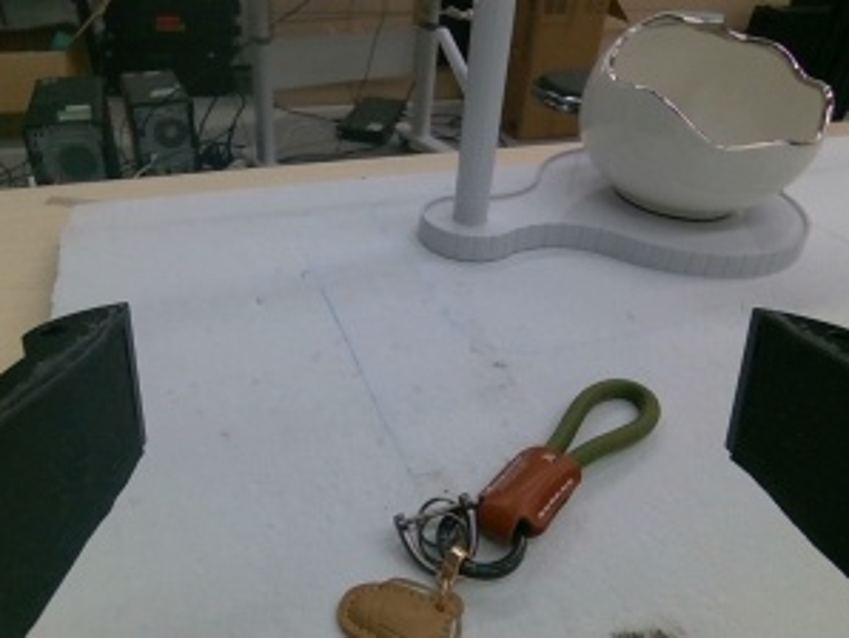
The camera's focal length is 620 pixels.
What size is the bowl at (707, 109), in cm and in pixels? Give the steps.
Real size ≈ 12.4 cm
Edge pixels: (591, 78), (806, 164)
Size in pixels = √((806 − 591)² + (164 − 78)²) = 232 px
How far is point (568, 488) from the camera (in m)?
0.207
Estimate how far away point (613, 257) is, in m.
0.360
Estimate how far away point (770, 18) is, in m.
2.226
